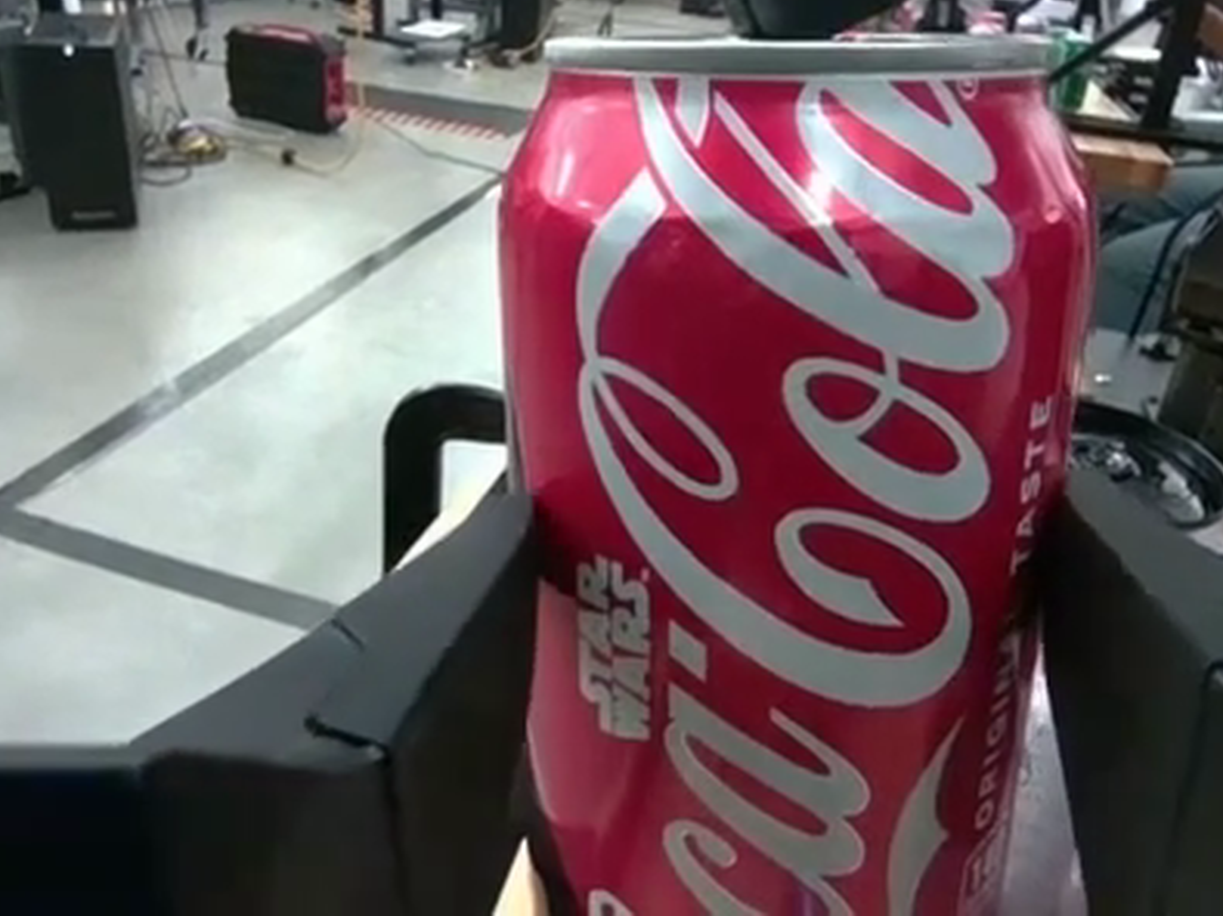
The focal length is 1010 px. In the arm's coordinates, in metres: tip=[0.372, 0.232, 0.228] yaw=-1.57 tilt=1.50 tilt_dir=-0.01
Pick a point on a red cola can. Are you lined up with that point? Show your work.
Red cola can: pixel (797, 450)
Where the gripper would land if lowered vertically: (724, 542)
Gap right in the image ~ 0.002 m
Gap up in the image ~ -0.017 m (measured parallel to the ground, though from here the point appears above the landing spot)
Image right, in the arm's axes = (cos(yaw), sin(yaw)) = (cos(-1.57), sin(-1.57)) = (0.001, -1.000)
Image up, in the arm's axes = (-sin(yaw), cos(yaw)) = (1.000, 0.001)
Move = gap right * image right + gap up * image up = 0.002 * (0.001, -1.000) + (-0.017) * (1.000, 0.001) = (-0.017, -0.002) m
New position = tip + move = (0.372, 0.232) + (-0.017, -0.002) = (0.355, 0.230) m
Distance to move = sqrt((-0.017)**2 + (-0.002)**2) = 0.017 m
Lined up (within 0.02 m)? 0.017 < 0.02, so yes
